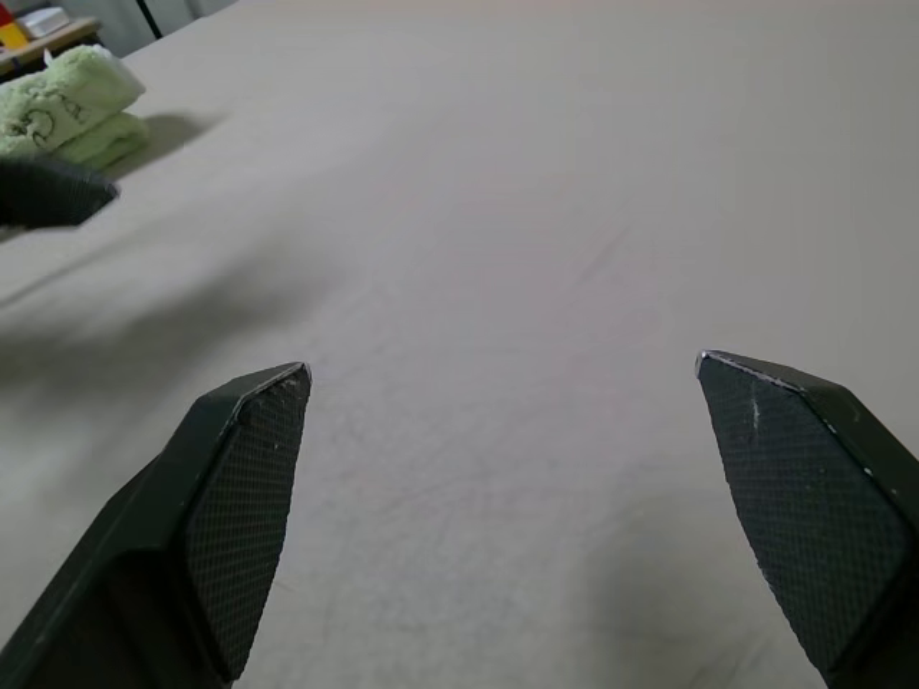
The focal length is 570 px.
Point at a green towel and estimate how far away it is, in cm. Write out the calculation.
Location: (49, 106)
Edge pixels: (45, 70), (78, 134)
Size in pixels = sqrt((78 - 45)**2 + (134 - 70)**2) = 72 px
True size ~ 4.7 cm
Distance = focal length * true size / size in pixels = 570 * 4.7 / 72 = 37.2 cm
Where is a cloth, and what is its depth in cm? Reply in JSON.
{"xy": [122, 132], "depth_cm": 40.5}
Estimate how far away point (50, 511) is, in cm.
18.6
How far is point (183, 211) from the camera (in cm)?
32.4
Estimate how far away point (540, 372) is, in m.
0.183
